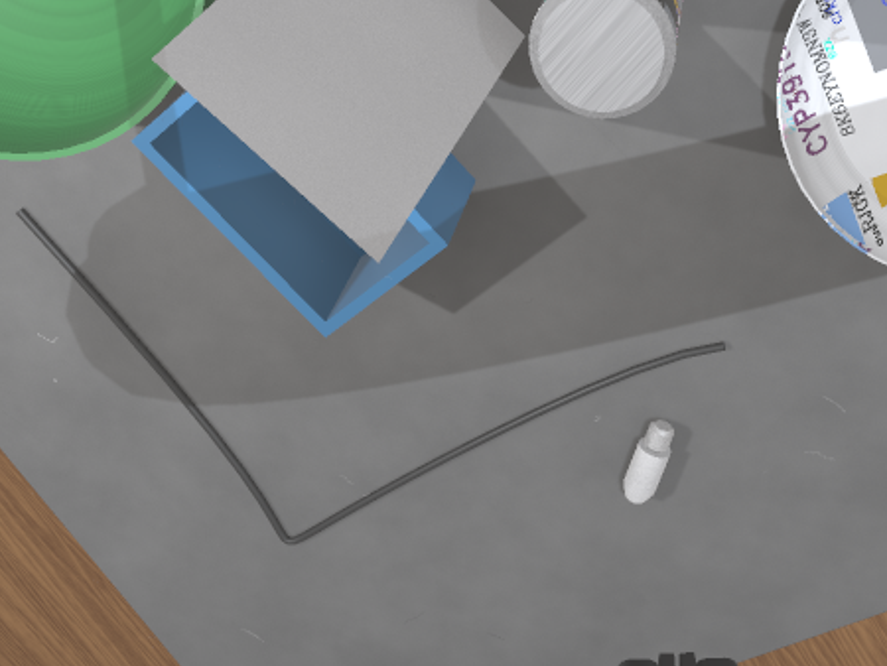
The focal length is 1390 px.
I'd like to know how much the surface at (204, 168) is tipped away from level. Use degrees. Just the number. 90
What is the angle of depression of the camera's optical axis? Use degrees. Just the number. 59
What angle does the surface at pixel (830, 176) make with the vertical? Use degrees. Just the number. 59
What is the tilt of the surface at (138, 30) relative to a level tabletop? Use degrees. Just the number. 39
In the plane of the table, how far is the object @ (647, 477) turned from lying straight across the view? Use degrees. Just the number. 76
